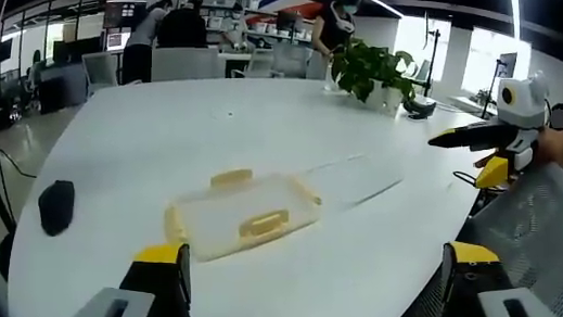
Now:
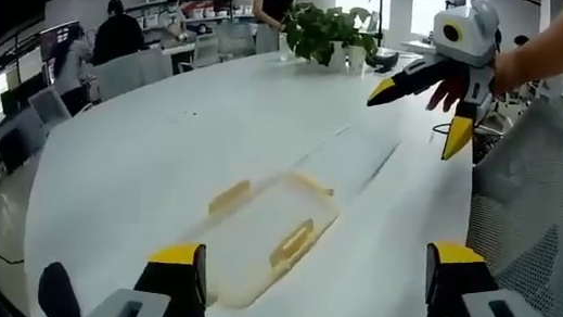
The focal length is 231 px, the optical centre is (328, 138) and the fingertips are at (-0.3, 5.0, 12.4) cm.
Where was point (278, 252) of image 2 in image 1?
[248, 225]
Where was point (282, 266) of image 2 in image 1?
[250, 240]
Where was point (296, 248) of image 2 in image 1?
[267, 229]
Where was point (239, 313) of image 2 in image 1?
[198, 262]
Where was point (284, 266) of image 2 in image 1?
[252, 241]
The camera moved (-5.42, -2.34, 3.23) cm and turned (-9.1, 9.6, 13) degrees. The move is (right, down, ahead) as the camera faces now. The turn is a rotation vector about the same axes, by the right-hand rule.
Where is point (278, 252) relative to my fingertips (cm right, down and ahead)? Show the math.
In image 1: (248, 225)
Lens distortion: significant, but it mostly cancels in the depth
Corrected for the turn = (248, 225) rotated by (9.1, -9.6, -13) degrees = (226, 210)
Parallax in x = 226 - 278 = -52 px
Pixels from centre = 226 - 328 = -102 px
Depth = (focal length × move right - pixels from centre × move ahead) / parallax = (231 × (-5.42) - (-102) × 3.23) / (-52) = (-1252.02 - (-329.46)) / (-52) = -922.56 / (-52) = 17.7 cm
Right of the camera ≈ -4.3 cm
Down from the camera ≈ 9.7 cm
Offset = (right, down, depth) - fingertips = (-4.3, 9.7, 17.7) - (-0.3, 5.0, 12.4) = (-4.0, 4.7, 5.3) cm
Is that point where the fingertips would close? no
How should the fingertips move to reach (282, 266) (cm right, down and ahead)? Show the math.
In image 1: (250, 240)
Lens distortion: significant, but it mostly cancels in the depth
Corrected for the turn = (250, 240) rotated by (9.1, -9.6, -13) degrees = (232, 223)
Parallax in x = 232 - 282 = -50 px
Pixels from centre = 232 - 328 = -96 px
Depth = (focal length × move right - pixels from centre × move ahead) / parallax = (231 × (-5.42) - (-96) × 3.23) / (-50) = (-1252.02 - (-310.08)) / (-50) = -941.94 / (-50) = 18.8 cm
Right of the camera ≈ -4.3 cm
Down from the camera ≈ 11.9 cm
Offset = (right, down, depth) - fingertips = (-4.3, 11.9, 18.8) - (-0.3, 5.0, 12.4) = (-4.0, 6.9, 6.4) cm
Is that point where the fingertips would close? no
